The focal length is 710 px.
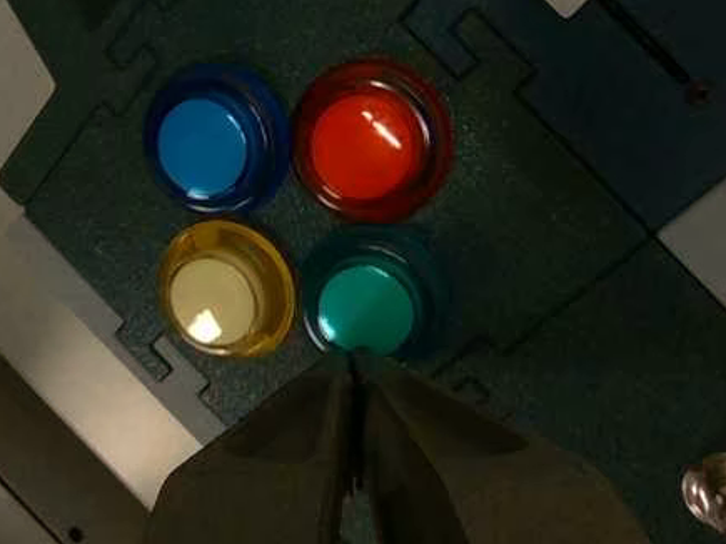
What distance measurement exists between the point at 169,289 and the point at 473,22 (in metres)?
0.087

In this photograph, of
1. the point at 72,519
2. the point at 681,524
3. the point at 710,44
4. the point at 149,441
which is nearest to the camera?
the point at 710,44

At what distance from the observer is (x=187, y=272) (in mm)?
157

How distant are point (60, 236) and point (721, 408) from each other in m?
0.152

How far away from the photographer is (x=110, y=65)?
6.14 inches

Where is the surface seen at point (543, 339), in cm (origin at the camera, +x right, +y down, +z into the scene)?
(3.7, 1.4, 15.1)

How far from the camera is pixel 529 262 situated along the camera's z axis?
0.482 ft

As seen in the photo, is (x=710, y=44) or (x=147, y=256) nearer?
(x=710, y=44)

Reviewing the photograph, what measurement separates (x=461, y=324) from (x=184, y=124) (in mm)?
73

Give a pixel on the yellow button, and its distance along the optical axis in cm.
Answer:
[219,297], 15.7 cm

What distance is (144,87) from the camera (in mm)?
155

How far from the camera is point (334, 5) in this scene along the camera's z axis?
5.56 inches

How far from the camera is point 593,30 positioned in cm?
13.2

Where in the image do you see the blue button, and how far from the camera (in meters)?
(214, 142), 0.146 meters

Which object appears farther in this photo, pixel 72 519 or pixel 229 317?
pixel 72 519

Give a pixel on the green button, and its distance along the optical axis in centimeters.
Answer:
[366, 306], 15.0 centimeters

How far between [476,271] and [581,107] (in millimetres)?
38

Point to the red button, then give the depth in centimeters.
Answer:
(366, 142), 13.9 centimeters

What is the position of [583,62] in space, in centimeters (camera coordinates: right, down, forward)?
(4.1, -3.9, 13.4)

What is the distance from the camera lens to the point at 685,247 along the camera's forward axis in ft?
0.457

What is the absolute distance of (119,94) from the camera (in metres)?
0.157
